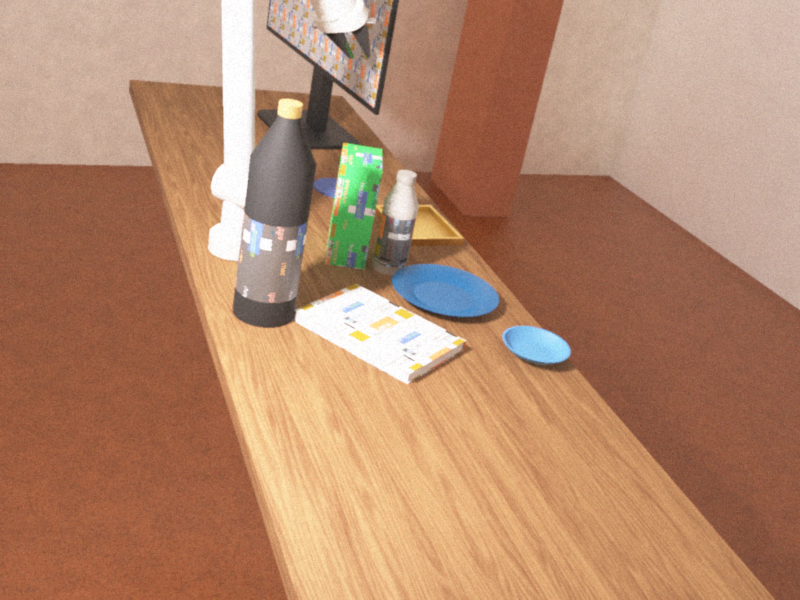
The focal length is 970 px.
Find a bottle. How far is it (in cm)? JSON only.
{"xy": [396, 225], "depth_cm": 153.1}
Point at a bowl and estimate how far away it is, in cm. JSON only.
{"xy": [536, 345], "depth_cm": 144.5}
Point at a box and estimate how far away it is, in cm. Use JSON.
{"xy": [354, 206], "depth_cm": 151.9}
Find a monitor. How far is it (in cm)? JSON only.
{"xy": [333, 66], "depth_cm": 197.8}
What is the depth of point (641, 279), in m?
3.909
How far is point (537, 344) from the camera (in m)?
1.448
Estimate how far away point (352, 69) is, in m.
1.905
